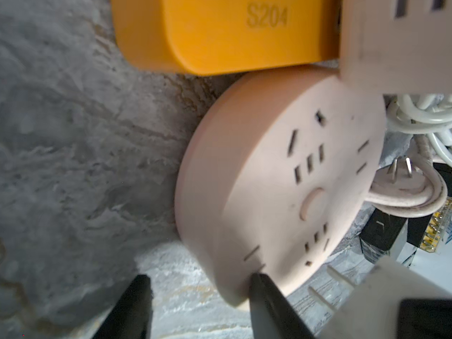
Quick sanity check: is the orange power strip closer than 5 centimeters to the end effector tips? nope
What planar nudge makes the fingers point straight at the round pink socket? 2.2 centimeters to the right and 4.8 centimeters up
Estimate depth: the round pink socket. 7.4 centimeters
